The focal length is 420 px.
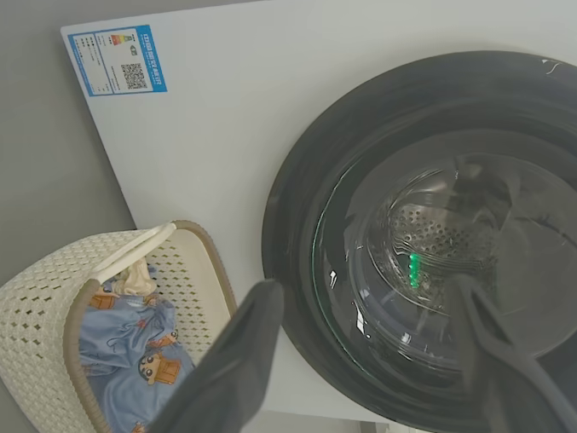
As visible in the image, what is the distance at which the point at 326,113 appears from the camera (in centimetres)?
41.8

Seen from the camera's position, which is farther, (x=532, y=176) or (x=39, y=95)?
(x=39, y=95)

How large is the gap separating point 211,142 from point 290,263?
16.6cm

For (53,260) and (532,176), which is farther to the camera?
(53,260)

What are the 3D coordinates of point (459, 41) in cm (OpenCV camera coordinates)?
(15.6, -16.2, 37.0)

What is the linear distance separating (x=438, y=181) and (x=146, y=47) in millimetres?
352

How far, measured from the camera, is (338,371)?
0.55m

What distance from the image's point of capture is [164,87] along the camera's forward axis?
0.51 m

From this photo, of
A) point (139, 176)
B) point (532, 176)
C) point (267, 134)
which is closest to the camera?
point (532, 176)

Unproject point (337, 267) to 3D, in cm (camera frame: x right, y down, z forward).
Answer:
(6.0, 6.3, 51.2)

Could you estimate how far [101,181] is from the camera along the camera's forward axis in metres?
0.60

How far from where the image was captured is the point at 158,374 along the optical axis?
1.826 ft

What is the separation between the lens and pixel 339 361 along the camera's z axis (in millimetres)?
542

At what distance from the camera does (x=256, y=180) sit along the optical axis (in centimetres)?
51.6

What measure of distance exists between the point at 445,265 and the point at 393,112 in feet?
0.75

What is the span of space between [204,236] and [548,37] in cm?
43.5

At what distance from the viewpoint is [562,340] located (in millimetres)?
448

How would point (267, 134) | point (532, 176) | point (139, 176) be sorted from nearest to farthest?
point (532, 176), point (267, 134), point (139, 176)

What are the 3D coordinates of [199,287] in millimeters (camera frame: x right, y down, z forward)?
(-119, 99, 603)

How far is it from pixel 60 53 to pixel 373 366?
1.780ft

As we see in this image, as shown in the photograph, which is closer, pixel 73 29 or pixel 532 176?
pixel 532 176

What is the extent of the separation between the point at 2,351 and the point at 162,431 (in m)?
0.45

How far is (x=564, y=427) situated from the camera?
5.5 centimetres
